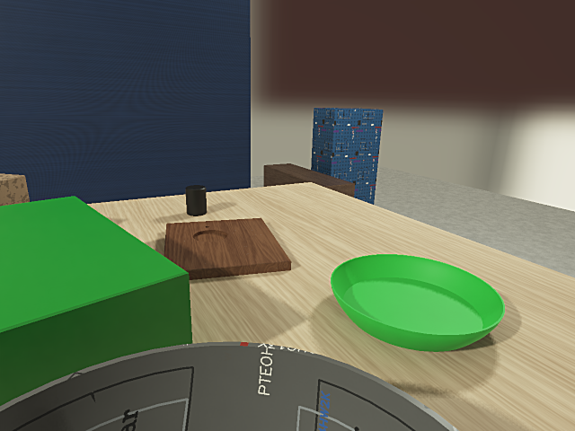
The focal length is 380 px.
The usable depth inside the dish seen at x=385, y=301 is 1.6 cm.
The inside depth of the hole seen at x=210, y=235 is 0.3 cm.
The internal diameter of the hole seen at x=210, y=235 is 3.4 cm.
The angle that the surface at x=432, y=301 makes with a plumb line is 90 deg.
